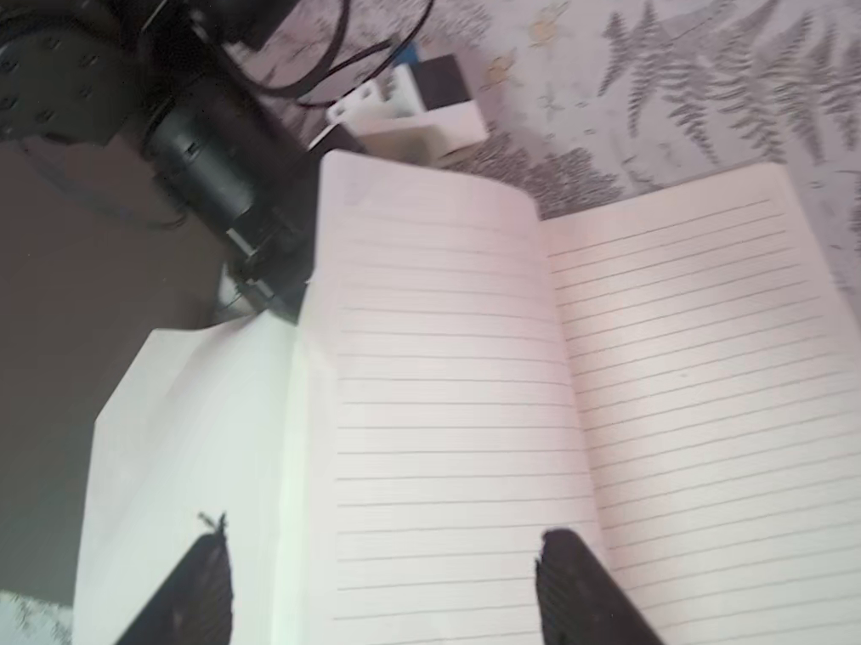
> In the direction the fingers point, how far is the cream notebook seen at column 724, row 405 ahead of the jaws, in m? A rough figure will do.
approx. 0.15 metres
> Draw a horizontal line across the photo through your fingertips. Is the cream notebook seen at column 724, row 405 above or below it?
above
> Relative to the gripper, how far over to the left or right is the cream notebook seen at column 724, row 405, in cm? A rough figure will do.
right: 16 centimetres
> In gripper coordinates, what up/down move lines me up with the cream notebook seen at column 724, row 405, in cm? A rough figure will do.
down: 10 centimetres
